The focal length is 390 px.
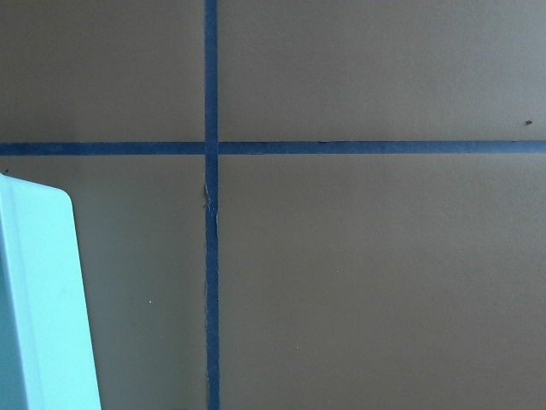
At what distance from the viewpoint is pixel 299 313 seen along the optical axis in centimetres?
31.5

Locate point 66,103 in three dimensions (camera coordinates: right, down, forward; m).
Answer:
(-0.161, -0.077, 0.305)

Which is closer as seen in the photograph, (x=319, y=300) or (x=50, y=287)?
(x=50, y=287)

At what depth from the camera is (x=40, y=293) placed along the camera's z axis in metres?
0.227

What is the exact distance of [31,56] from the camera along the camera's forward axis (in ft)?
0.995

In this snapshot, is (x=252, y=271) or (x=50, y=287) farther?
(x=252, y=271)

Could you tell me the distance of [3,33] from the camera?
302 millimetres

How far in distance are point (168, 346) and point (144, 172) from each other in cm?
13.8

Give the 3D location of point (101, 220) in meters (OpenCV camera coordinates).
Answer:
(-0.134, 0.013, 0.308)

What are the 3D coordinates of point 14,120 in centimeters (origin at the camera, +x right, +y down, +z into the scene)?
(-20.0, -6.4, 30.4)

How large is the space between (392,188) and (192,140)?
16.3 centimetres

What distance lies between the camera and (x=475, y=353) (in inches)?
12.64

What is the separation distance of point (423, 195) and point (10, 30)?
1.141ft

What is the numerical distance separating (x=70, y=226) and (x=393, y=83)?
269mm

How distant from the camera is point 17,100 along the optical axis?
0.304 meters

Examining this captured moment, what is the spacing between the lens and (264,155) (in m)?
0.312

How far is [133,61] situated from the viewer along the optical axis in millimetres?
306

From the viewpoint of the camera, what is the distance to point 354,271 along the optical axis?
1.037ft

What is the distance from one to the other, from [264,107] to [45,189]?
0.542ft

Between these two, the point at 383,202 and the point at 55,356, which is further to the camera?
the point at 383,202

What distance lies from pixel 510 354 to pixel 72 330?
0.336 m
